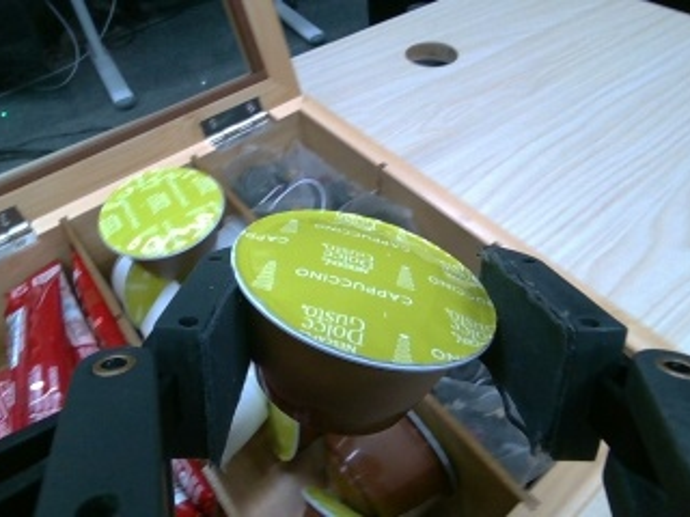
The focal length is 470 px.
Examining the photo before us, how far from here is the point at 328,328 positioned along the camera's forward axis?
0.078 m

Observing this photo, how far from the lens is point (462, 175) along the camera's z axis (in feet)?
1.120

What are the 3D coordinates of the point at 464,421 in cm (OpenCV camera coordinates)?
(4.5, 6.2, 18.0)

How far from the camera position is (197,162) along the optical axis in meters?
0.241

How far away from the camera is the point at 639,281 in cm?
27.8

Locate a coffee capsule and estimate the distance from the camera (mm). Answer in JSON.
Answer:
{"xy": [361, 296], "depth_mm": 87}

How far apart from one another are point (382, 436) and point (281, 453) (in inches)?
1.94

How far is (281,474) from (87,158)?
175mm

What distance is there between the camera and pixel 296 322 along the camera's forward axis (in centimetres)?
7.8

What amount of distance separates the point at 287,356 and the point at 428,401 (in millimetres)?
90

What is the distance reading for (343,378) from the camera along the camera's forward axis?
3.07 inches

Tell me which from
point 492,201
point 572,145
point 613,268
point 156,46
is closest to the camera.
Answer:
point 613,268

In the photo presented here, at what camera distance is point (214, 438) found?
0.243 feet

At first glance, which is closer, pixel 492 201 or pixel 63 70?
pixel 492 201

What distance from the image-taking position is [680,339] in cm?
25.3

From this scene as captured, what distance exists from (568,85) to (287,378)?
1.397ft

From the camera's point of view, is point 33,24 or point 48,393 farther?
point 33,24

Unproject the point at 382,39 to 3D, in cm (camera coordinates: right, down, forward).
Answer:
(3.8, -22.5, 48.2)
